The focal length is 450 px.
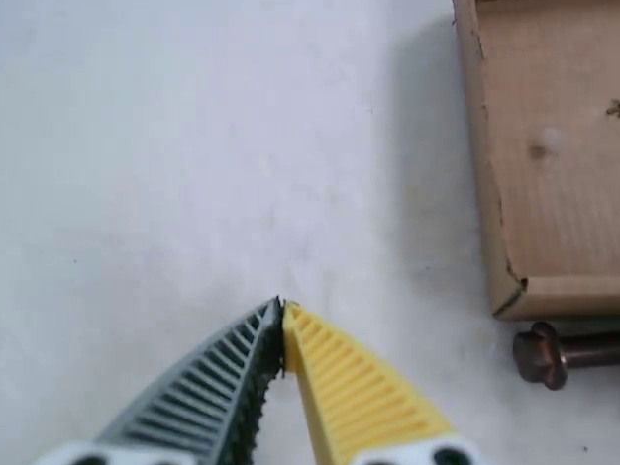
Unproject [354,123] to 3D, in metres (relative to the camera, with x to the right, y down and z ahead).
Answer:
(0.018, -0.044, 0.182)

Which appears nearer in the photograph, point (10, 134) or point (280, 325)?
point (280, 325)

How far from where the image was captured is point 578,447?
0.448 feet

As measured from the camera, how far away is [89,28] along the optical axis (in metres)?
0.21

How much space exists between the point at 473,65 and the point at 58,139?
0.551 feet

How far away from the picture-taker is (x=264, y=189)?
176 mm

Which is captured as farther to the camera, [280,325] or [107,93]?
[107,93]

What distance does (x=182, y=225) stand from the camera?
6.84 inches

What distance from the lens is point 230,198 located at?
0.18 meters

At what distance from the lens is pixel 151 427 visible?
3.33 inches

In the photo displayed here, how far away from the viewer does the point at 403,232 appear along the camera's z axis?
164 millimetres

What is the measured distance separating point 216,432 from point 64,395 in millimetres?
102

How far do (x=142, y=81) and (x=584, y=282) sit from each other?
0.601 ft

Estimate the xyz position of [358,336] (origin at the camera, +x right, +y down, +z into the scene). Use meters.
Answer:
(0.016, 0.035, 0.153)

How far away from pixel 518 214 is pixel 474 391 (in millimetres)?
61

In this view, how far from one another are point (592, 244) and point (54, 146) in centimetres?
21.0

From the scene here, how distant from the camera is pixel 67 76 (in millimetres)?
201

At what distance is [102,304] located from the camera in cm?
16.6

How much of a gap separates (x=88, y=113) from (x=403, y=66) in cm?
13.7

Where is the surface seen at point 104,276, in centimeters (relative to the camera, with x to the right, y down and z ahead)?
(-7.8, 1.7, 17.0)
